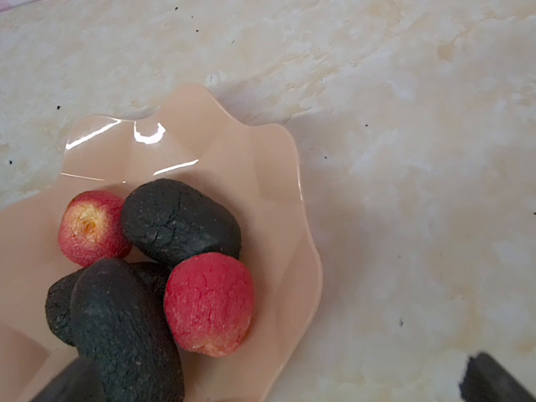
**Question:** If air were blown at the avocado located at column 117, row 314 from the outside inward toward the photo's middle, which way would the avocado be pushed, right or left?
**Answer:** right

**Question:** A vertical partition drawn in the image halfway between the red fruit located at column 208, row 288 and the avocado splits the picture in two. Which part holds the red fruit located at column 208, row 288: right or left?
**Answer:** right

